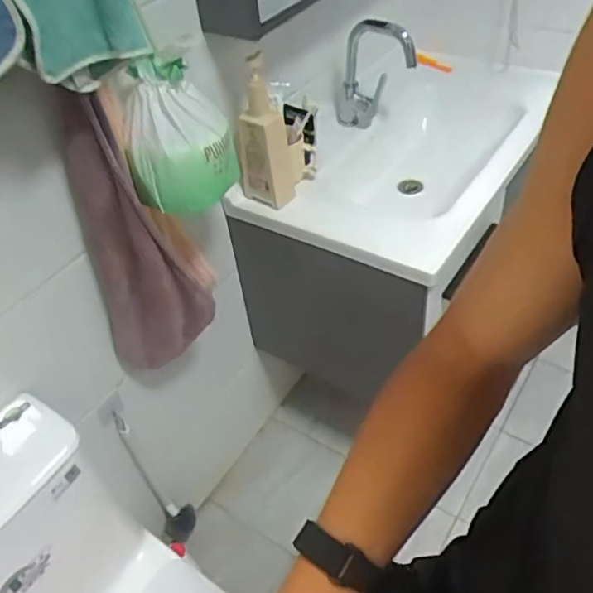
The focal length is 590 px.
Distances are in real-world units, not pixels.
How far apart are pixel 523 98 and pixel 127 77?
50.61 inches

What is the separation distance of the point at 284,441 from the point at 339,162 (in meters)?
0.799

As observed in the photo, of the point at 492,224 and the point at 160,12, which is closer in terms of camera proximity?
the point at 160,12

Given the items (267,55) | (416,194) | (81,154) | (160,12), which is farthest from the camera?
(416,194)

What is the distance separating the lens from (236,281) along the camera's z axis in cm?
138.2

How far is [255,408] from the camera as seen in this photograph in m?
1.690

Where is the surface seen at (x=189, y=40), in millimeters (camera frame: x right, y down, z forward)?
(-141, -338, 776)

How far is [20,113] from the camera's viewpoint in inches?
28.61

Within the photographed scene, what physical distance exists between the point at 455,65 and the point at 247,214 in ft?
2.441

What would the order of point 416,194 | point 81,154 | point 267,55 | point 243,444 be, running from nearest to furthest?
point 81,154, point 267,55, point 416,194, point 243,444

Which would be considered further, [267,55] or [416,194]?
[416,194]

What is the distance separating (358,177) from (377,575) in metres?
1.098

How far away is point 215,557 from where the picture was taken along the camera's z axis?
154.7cm

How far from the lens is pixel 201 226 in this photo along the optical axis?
119.0cm

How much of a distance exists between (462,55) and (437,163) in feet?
0.908

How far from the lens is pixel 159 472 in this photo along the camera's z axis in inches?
62.16

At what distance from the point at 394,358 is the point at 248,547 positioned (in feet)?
2.104

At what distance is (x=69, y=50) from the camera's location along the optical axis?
2.267 feet

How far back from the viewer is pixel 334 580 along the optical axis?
0.405 m

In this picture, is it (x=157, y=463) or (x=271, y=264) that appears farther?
(x=157, y=463)

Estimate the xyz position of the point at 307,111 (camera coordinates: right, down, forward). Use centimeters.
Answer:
(2.2, -36.8, 116.9)

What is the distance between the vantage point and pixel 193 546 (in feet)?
5.112

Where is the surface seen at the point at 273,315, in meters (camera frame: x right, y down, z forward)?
(-0.059, 0.048, 1.515)
